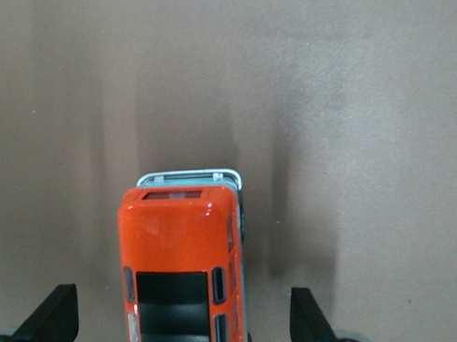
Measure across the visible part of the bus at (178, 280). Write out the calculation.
Real size ≈ 4.5 cm
Edge pixels: (123, 284), (243, 277)
Size in the image = √((243 − 123)² + (284 − 277)²) = 120 px
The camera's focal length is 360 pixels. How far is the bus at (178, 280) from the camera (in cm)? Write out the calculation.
Depth = focal length × real size / size in the image = 360 × 4.5 / 120 = 13.5 cm
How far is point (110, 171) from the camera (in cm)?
18.1
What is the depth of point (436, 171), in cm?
16.4
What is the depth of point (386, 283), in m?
0.172
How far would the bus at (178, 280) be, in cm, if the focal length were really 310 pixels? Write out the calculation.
Depth = focal length × real size / size in the image = 310 × 4.5 / 120 = 11.6 cm
